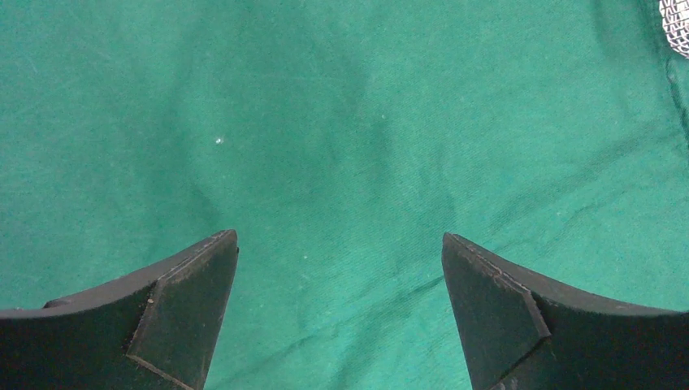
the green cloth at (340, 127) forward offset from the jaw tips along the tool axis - 99 mm
